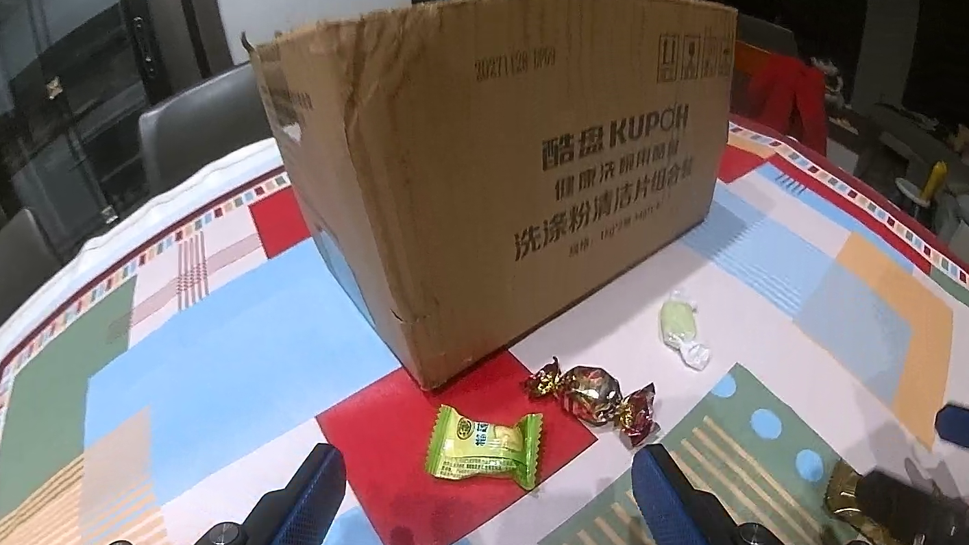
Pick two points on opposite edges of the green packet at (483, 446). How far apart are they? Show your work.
True size: about 4.3 cm
Edge pixels: (430, 441), (537, 452)
Apparent size = sqrt((537 - 430)^2 + (452 - 441)^2) = 108 px
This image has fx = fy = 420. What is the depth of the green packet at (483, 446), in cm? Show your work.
Distance = focal length * true size / apparent size = 420 * 4.3 / 108 = 16.7 cm
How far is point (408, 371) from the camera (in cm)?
20.1
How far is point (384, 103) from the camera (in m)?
0.098
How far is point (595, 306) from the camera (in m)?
0.221
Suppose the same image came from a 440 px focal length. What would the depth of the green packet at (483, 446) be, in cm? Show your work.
Distance = focal length * true size / apparent size = 440 * 4.3 / 108 = 17.5 cm
